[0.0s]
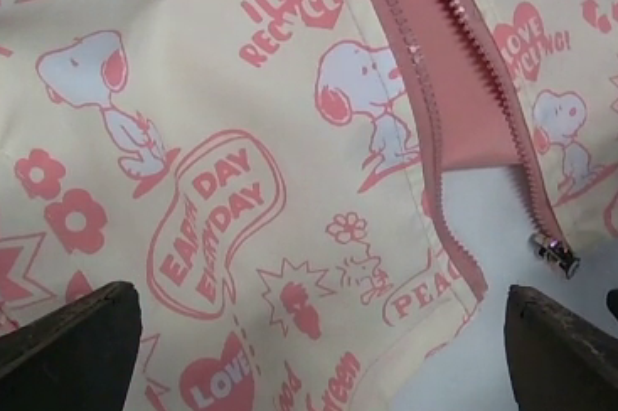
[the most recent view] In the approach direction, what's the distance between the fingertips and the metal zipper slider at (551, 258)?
4.2 inches

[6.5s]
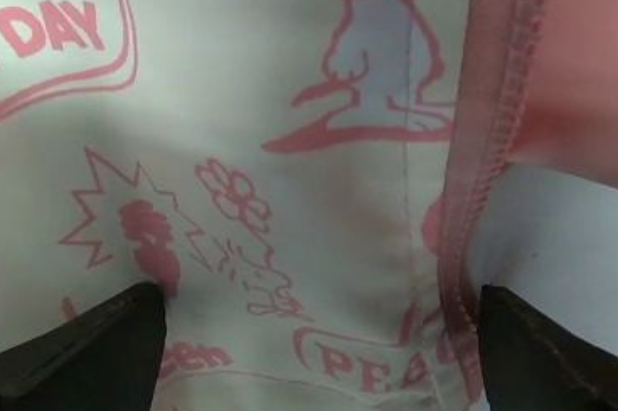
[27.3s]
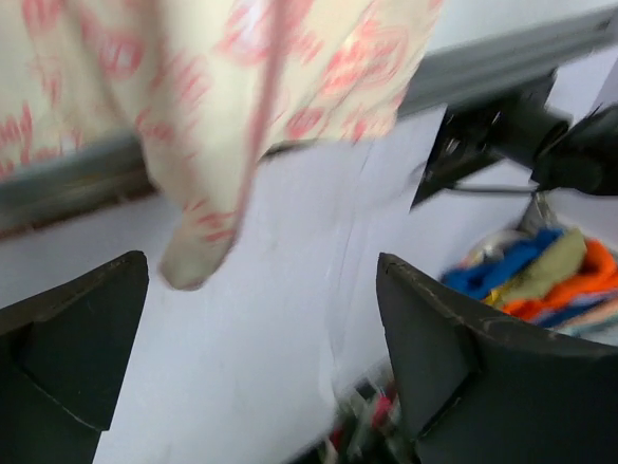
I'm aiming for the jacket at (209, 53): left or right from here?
Left

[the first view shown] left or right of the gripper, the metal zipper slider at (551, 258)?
Right

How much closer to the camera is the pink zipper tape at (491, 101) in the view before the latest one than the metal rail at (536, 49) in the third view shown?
12.9 inches

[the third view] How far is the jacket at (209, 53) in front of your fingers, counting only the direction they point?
2.5 inches

